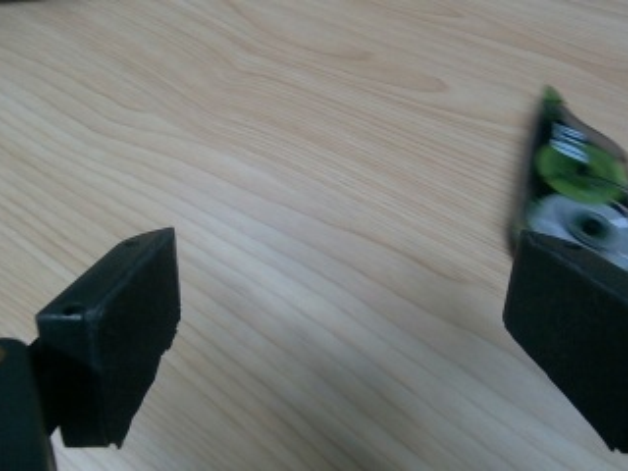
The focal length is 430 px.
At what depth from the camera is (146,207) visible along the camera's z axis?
16.5cm

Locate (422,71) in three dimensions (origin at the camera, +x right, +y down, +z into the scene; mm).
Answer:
(54, -81, 213)

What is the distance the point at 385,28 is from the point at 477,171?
4.19 inches

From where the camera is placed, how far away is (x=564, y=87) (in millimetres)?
208

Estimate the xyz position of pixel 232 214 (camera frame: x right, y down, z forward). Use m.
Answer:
(-0.031, -0.008, 0.163)

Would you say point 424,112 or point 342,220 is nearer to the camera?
point 342,220

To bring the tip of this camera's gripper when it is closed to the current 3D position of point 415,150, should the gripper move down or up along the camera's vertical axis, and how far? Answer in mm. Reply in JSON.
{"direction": "up", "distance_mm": 43}

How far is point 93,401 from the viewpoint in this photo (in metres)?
0.064

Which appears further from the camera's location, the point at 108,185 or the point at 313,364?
the point at 108,185

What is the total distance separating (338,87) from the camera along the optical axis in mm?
206

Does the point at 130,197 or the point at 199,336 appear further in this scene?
the point at 130,197

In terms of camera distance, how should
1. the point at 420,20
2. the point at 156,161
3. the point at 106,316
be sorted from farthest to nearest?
1. the point at 420,20
2. the point at 156,161
3. the point at 106,316

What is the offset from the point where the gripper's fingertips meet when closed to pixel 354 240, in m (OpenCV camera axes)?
(0.010, -0.005, 0.046)

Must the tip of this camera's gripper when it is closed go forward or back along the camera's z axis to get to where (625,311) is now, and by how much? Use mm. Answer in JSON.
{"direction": "back", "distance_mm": 45}

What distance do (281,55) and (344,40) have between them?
0.116ft

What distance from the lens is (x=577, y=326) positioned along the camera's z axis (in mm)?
77

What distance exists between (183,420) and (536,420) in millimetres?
103

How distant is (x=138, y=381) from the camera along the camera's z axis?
7.5 centimetres

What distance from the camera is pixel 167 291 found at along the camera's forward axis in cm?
8.8

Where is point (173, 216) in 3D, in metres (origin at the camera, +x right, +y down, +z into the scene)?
(-0.054, -0.007, 0.163)

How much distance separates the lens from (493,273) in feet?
0.497

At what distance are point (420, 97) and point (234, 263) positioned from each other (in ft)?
0.394

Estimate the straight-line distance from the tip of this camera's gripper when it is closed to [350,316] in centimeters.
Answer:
3.7

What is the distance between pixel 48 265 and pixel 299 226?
0.092 metres

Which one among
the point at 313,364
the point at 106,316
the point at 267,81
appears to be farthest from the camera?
the point at 267,81

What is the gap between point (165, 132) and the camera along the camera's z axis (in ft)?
0.613
